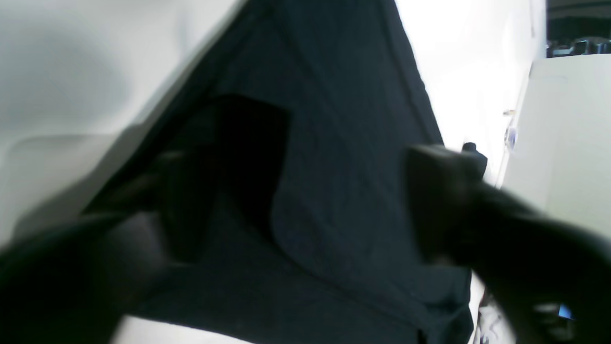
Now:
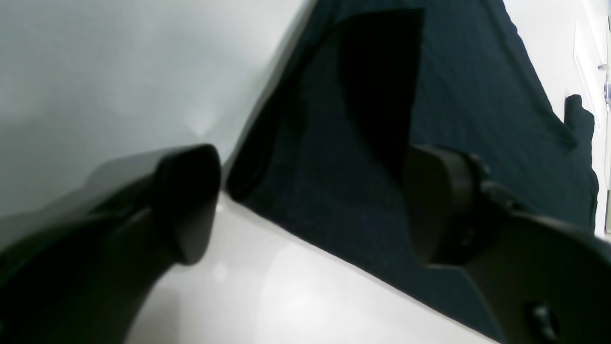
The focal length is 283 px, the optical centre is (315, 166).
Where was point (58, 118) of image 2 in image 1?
out of view
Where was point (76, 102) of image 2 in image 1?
out of view
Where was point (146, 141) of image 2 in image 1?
out of view
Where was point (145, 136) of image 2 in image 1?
out of view
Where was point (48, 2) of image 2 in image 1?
out of view
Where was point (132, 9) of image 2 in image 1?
out of view
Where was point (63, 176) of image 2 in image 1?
out of view
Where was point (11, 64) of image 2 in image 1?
out of view
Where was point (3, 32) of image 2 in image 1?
out of view
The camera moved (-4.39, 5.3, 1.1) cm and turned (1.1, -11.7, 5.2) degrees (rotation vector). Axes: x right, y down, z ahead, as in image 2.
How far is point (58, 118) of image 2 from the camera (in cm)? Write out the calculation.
Same point in image 1: out of view, so can't triangulate
Estimated depth ≈ 9.2 cm
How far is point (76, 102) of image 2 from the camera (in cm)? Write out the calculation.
Same point in image 1: out of view, so can't triangulate
Estimated depth ≈ 9.5 cm
